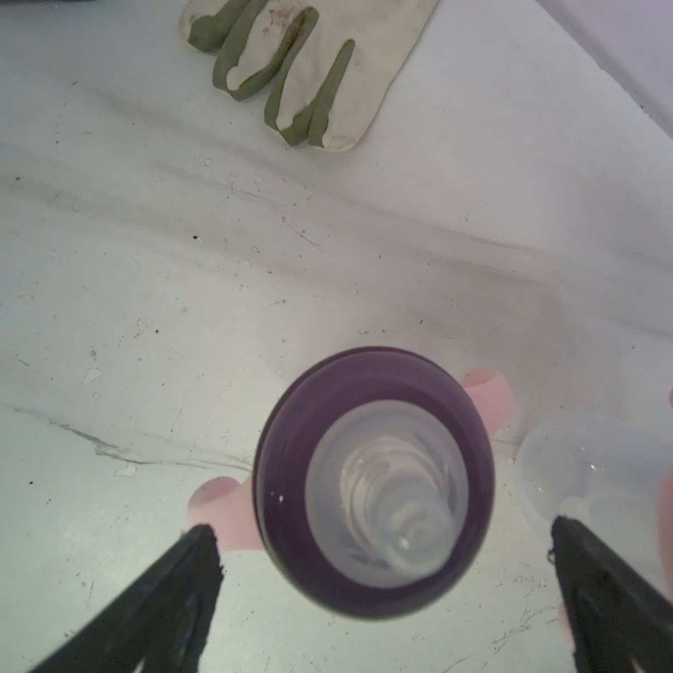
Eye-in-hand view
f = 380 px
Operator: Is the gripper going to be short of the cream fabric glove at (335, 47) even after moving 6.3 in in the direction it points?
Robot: yes
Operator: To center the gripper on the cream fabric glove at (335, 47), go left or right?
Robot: Left for the cream fabric glove at (335, 47).
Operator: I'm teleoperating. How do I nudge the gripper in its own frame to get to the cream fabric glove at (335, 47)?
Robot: Shift 1.4 in left, 5.3 in up and 10.2 in forward.
